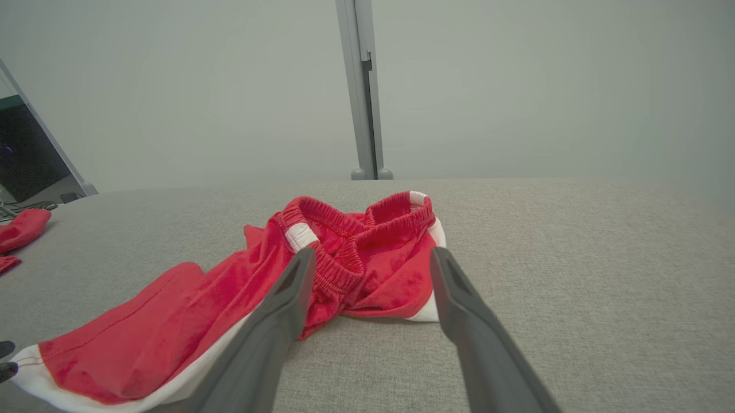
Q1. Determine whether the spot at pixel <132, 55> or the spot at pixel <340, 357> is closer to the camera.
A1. spot at pixel <340, 357>

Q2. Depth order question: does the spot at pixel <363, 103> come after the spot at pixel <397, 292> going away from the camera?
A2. Yes

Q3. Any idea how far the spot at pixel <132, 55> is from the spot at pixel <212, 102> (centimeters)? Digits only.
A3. 21.3

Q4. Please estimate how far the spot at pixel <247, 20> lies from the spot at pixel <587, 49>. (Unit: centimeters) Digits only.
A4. 68.5

